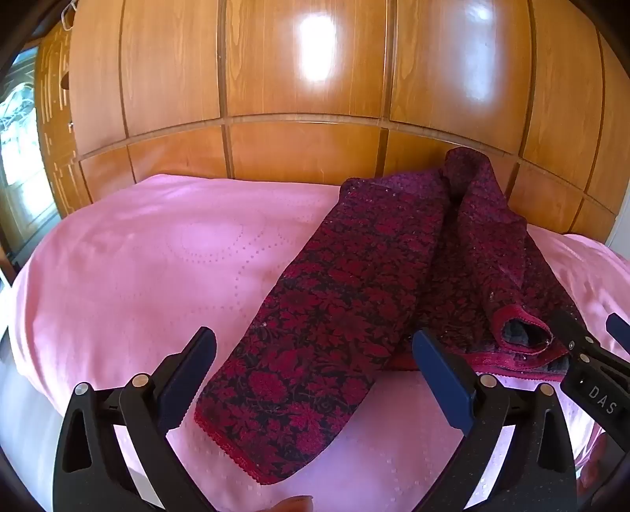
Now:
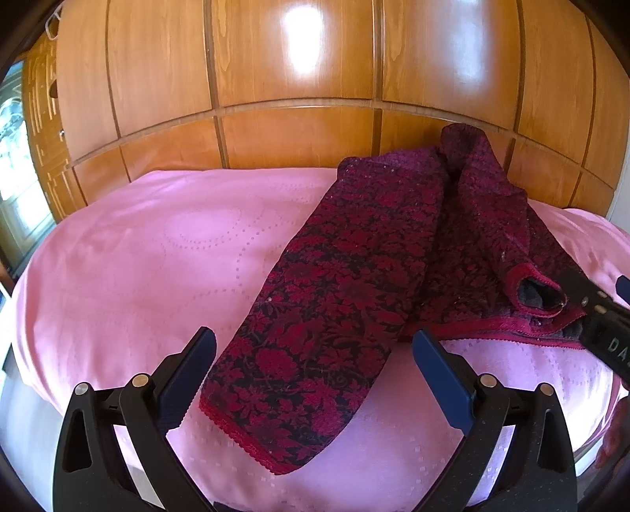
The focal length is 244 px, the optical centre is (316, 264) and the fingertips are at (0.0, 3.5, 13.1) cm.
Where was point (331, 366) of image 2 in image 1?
[318, 393]
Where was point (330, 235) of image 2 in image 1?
[327, 263]
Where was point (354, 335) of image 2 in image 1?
[341, 365]
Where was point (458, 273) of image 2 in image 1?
[448, 306]
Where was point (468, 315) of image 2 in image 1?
[453, 349]
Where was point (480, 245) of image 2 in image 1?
[473, 280]
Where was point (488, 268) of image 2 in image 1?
[478, 303]
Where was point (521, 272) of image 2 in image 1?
[507, 314]
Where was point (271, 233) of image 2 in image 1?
[270, 253]
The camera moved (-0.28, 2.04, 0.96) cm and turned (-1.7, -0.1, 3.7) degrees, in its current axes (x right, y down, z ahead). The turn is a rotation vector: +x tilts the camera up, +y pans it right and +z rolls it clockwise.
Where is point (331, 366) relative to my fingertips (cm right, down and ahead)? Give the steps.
Match in image 1: (318, 393)
Lens distortion: too large to triangulate
Estimated depth ≈ 16.0 cm
Right of the camera ≈ 1.0 cm
Down from the camera ≈ 7.2 cm
From the fingertips = (right, down, depth) - fingertips = (1.0, 7.2, 16.0) - (0.0, 3.5, 13.1) = (1.0, 3.7, 2.9) cm
Between the fingers? no
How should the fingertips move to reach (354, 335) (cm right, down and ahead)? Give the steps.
Match in image 1: (341, 365)
Lens distortion: too large to triangulate
Estimated depth ≈ 17.9 cm
Right of the camera ≈ 2.9 cm
Down from the camera ≈ 5.4 cm
From the fingertips = (right, down, depth) - fingertips = (2.9, 5.4, 17.9) - (0.0, 3.5, 13.1) = (2.9, 1.9, 4.8) cm
Between the fingers? no
